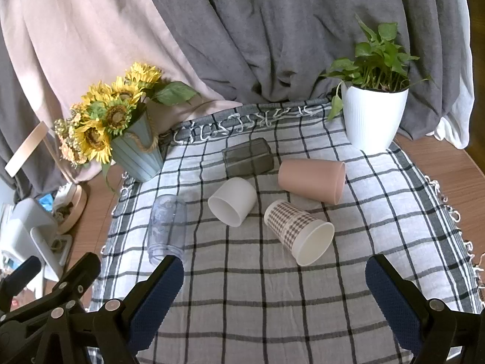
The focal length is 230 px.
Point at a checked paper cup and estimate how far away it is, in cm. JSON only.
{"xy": [299, 232], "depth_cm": 29.5}
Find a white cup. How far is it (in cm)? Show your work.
Location: (233, 201)
Edges: (219, 187), (248, 214)
Apparent size = √((248 - 219)² + (214 - 187)²) = 40 px
Actual size ≈ 6.4 cm
Distance = focal length · actual size / apparent size = 230 · 6.4 / 40 = 36.8 cm
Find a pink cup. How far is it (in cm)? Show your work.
Location: (312, 176)
Edges: (278, 176), (344, 184)
Apparent size = √((344 - 278)² + (184 - 176)²) = 66 px
Actual size ≈ 11.4 cm
Distance = focal length · actual size / apparent size = 230 · 11.4 / 66 = 39.7 cm
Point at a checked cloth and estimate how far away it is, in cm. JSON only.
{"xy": [271, 308], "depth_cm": 29.2}
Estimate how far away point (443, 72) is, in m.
0.340
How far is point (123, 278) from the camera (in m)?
0.346
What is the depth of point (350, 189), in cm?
40.7
